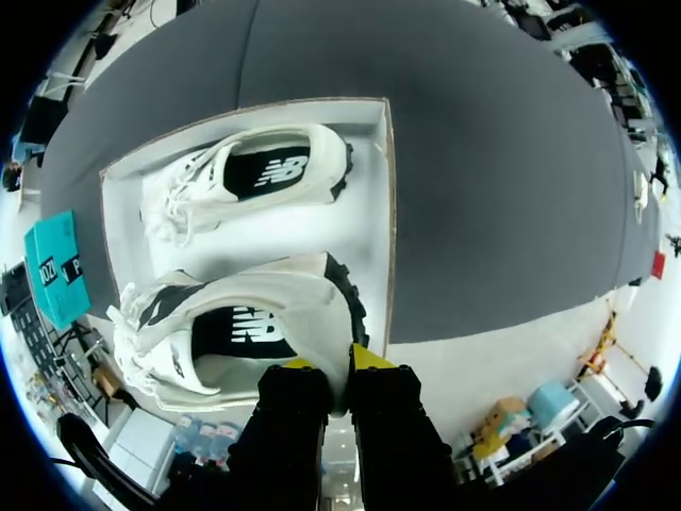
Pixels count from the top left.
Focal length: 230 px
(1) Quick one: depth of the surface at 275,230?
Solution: 27.8 cm or so.
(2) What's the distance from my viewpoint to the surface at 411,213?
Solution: It's roughly 27.8 cm from the lens.
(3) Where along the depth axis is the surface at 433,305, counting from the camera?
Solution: Roughly 31.8 cm.
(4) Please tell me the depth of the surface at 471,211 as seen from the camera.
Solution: Looks like 27.7 cm.
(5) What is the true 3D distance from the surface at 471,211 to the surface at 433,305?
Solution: About 15.1 cm apart.
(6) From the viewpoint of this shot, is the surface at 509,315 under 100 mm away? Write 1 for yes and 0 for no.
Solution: 0
